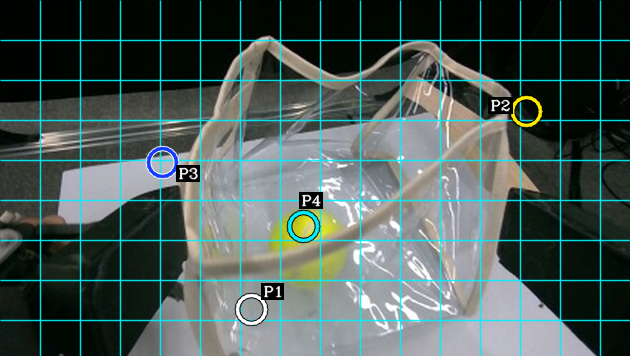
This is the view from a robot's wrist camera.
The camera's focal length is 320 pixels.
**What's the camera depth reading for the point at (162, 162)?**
approx. 39.6 centimeters

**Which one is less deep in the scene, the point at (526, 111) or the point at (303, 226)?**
the point at (303, 226)

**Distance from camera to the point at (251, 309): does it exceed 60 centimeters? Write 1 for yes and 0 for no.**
0

